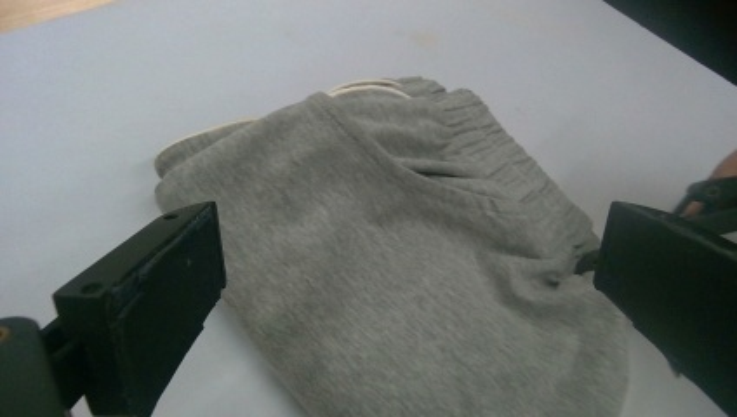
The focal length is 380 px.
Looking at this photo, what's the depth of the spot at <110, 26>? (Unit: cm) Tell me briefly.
It's about 24.2 cm away.
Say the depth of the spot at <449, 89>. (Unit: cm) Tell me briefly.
Close to 28.2 cm.
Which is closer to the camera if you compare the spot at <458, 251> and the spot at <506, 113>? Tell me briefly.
It's the spot at <458, 251>.
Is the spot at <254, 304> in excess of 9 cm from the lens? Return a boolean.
true
